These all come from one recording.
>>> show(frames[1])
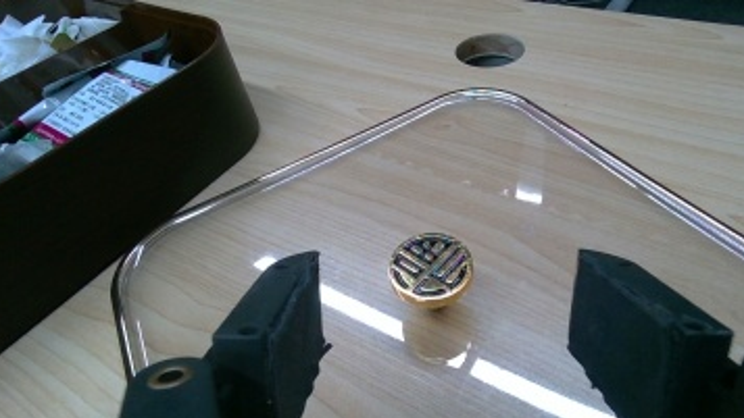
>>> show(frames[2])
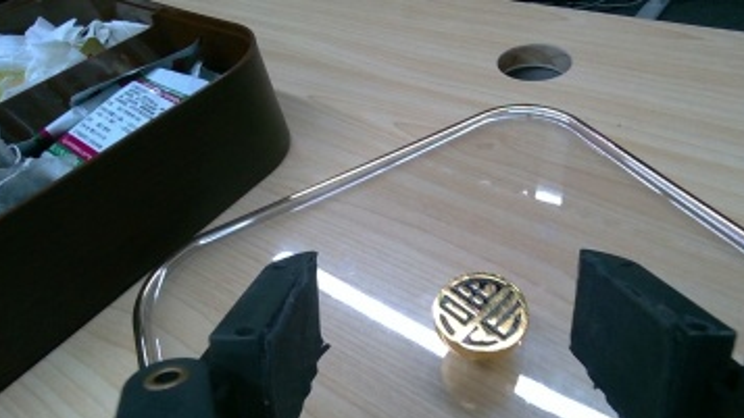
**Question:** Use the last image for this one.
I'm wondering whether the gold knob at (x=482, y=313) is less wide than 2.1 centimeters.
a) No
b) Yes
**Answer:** a

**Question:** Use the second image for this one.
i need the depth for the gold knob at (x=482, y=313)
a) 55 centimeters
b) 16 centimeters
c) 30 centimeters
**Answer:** b

